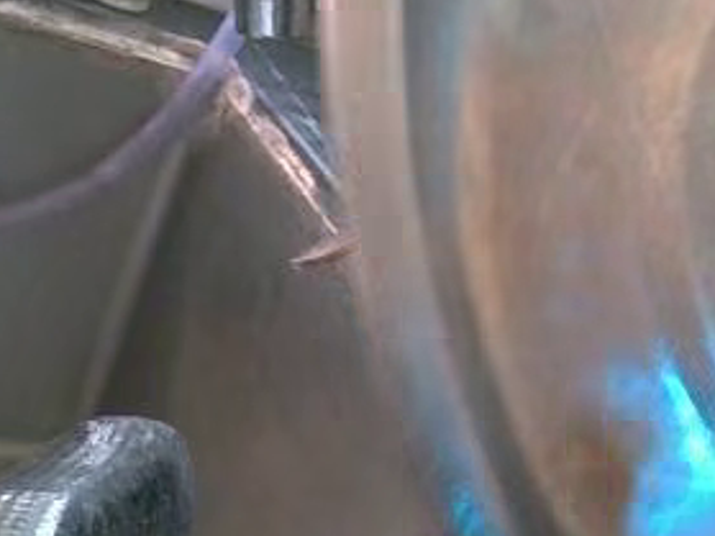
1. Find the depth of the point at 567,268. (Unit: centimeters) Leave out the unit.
11.5
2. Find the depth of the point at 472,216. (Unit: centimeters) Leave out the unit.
10.9
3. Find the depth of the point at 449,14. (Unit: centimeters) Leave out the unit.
11.0
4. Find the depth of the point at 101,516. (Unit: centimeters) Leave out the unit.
7.6
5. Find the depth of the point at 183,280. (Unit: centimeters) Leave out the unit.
45.8
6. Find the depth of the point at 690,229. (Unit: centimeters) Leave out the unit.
12.5
